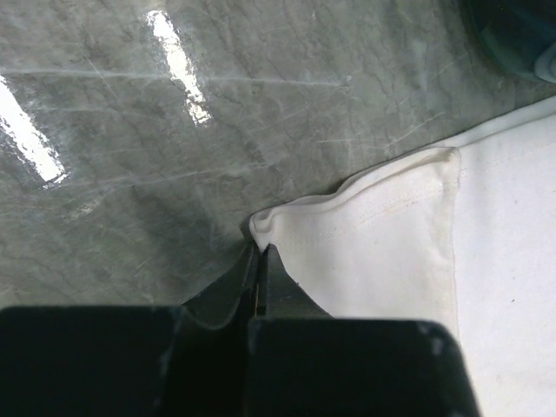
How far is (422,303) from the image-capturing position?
0.641 ft

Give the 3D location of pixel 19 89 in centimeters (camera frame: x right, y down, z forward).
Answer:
(-8.3, -3.9, 10.8)

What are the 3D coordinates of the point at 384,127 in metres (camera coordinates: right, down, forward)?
(0.051, -0.039, 0.160)

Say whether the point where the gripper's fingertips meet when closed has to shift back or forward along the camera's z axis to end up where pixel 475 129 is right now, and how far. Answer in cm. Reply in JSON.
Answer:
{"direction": "forward", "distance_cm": 3.0}

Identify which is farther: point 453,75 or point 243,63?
point 453,75

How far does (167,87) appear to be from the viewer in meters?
0.123

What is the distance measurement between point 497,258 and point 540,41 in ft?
0.427

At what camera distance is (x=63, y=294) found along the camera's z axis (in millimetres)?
130

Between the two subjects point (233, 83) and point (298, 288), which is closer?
point (298, 288)

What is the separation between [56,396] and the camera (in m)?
0.029

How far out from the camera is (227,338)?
0.048 metres

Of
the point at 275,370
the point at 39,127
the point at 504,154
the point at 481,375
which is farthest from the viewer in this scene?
the point at 481,375

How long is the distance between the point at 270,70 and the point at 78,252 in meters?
0.102

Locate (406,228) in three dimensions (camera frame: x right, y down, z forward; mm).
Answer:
(67, 9, 176)

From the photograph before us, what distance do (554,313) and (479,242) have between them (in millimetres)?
119

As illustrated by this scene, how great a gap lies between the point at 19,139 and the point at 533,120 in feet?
0.815

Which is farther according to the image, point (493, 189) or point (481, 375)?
point (481, 375)

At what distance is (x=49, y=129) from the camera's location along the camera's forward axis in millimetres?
114

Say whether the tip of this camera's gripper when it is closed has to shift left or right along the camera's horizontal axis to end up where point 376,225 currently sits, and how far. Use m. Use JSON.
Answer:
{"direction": "right", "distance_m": 0.056}

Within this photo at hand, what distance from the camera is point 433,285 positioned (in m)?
0.194

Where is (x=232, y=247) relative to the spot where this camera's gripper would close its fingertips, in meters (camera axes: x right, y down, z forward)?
(-0.013, -0.002, 0.000)

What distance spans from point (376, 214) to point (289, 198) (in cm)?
4.6

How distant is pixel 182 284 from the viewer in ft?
0.478

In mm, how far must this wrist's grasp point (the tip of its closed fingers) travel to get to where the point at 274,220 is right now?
14

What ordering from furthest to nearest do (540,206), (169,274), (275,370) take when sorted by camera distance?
(540,206) → (169,274) → (275,370)

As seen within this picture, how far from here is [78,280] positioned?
13.1 cm

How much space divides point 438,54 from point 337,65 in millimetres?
54
